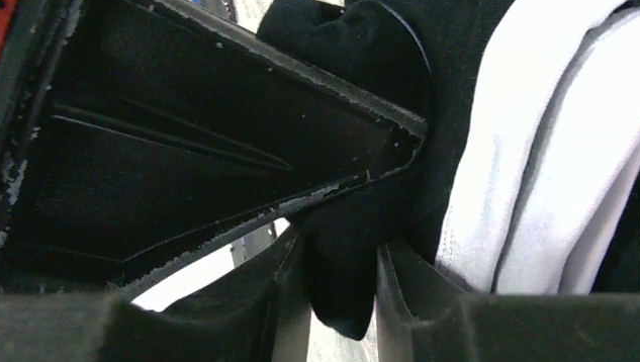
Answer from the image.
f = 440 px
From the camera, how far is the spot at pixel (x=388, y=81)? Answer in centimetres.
9.8
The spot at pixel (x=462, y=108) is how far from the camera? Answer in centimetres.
9.2
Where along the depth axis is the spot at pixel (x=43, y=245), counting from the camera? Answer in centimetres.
9.1
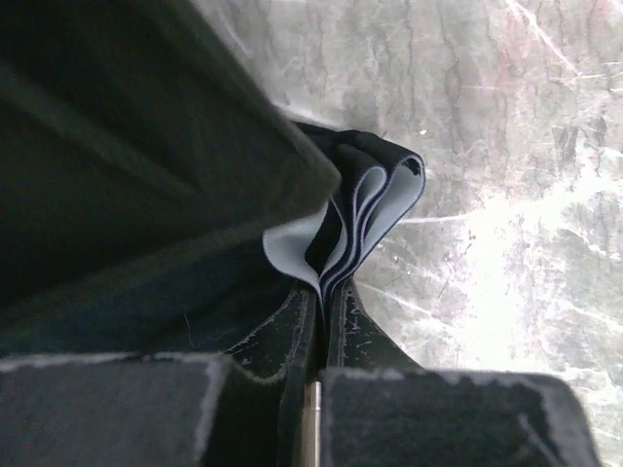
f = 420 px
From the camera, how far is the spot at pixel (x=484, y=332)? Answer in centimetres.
16.2
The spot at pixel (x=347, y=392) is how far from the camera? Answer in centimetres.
3.2
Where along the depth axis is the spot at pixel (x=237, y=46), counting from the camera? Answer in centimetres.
14.9
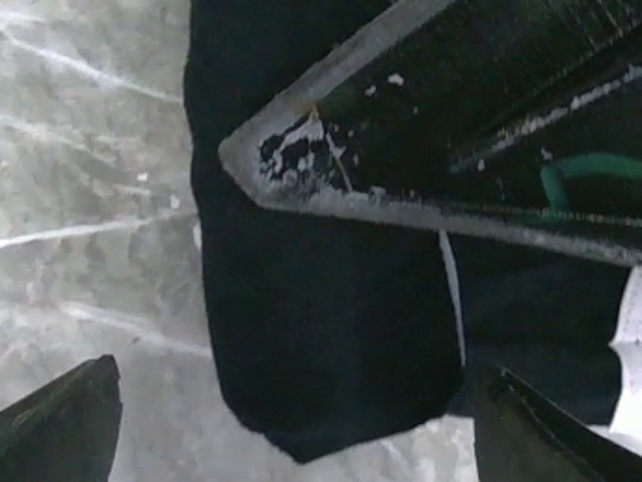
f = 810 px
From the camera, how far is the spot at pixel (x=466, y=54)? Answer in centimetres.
11.3
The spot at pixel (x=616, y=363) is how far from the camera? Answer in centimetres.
16.7
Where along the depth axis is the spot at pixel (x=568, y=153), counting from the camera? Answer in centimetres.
11.6
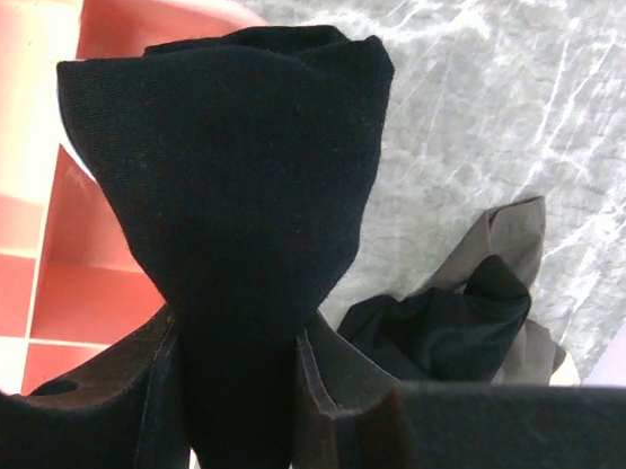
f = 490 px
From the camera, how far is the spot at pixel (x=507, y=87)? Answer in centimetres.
27.3
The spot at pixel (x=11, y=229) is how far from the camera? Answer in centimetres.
20.2
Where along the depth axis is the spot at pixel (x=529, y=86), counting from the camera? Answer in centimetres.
27.9
